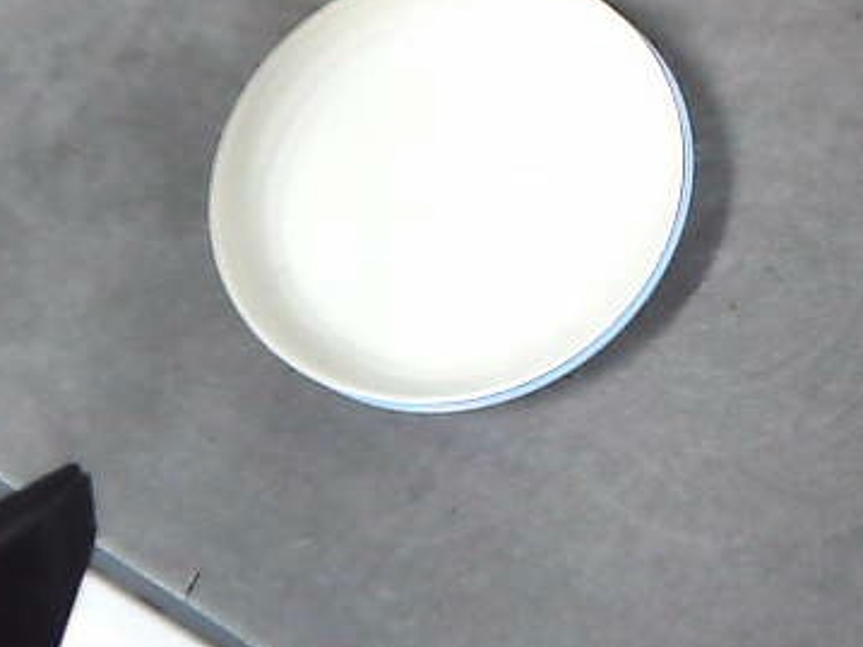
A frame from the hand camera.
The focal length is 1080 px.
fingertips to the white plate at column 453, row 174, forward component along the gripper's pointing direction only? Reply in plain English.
The remaining forward travel before the fingers are even with the white plate at column 453, row 174 is 345mm.
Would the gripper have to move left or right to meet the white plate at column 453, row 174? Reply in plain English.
To reach the white plate at column 453, row 174, the hand has to go left.
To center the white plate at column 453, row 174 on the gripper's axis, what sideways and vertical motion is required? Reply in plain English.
To center the white plate at column 453, row 174 on the tool axis, the gripper moves 16mm left and 73mm down.
